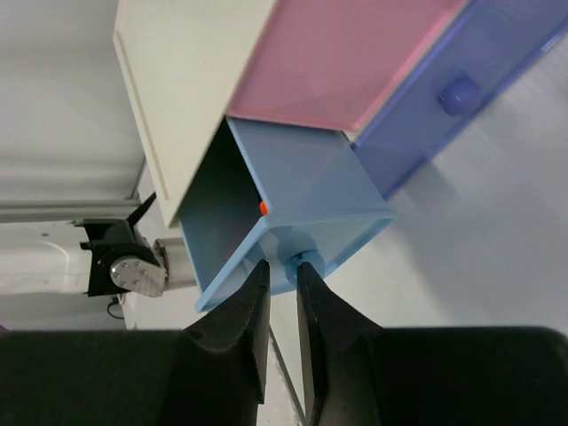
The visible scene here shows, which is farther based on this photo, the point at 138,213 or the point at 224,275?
the point at 138,213

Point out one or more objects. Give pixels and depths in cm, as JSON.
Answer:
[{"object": "pink drawer", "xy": [337, 62], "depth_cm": 13.8}, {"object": "purple-blue drawer", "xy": [417, 124], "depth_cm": 19.4}, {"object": "round knob", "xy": [458, 95], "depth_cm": 17.8}]

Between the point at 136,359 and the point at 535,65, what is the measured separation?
23.3cm

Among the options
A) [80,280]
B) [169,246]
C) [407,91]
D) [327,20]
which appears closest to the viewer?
[327,20]

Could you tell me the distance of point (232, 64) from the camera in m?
0.126

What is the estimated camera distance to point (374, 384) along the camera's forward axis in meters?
0.035

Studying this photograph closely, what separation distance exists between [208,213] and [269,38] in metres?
0.106

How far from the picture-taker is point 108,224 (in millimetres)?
393

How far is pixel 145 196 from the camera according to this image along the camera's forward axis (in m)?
0.718

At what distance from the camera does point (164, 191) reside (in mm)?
184

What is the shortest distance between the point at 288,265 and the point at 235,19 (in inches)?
3.86

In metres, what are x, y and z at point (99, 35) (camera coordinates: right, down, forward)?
(-0.290, -0.277, 0.526)

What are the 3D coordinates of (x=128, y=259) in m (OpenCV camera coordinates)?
(-0.171, 0.044, 0.367)

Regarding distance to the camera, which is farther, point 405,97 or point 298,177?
point 405,97

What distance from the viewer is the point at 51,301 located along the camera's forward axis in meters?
1.124

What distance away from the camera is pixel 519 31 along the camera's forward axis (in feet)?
0.535

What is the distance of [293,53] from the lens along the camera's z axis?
0.411ft

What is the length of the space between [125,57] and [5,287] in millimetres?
247
